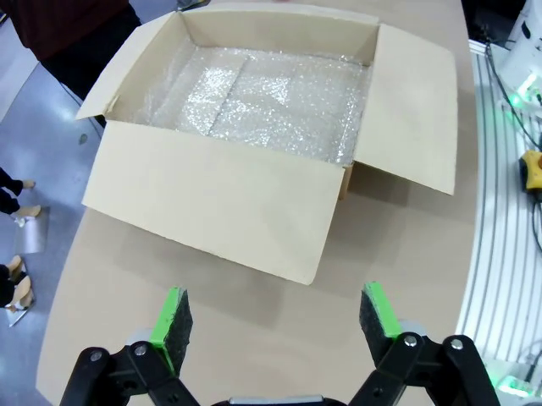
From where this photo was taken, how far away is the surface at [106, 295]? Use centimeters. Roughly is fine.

41 centimeters.

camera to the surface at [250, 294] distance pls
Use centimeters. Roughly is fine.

38 centimeters.

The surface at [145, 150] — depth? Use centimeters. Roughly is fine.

37 centimeters.

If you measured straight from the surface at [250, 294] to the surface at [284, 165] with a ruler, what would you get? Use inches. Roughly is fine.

7 inches.

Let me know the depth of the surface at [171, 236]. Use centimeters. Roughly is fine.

34 centimeters.

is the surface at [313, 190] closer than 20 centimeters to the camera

No.

